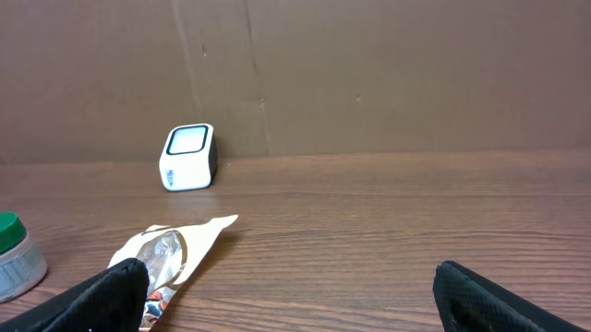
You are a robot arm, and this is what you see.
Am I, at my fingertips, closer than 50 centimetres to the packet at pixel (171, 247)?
Yes
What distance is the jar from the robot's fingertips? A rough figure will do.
Around 40 centimetres
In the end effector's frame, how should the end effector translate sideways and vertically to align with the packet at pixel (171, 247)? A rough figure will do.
Left 14 centimetres and down 15 centimetres
